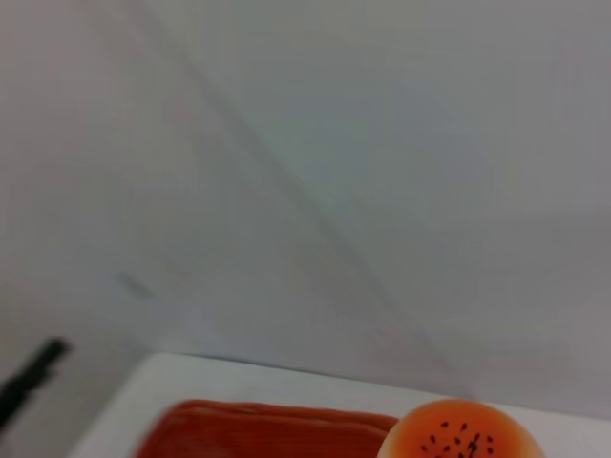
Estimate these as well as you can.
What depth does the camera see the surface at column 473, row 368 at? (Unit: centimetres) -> 45.4 cm
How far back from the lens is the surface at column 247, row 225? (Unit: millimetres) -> 398 mm
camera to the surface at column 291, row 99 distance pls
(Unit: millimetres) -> 286 mm
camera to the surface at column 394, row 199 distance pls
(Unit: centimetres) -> 33.2 cm
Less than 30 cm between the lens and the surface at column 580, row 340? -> No
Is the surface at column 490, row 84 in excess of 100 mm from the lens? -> Yes
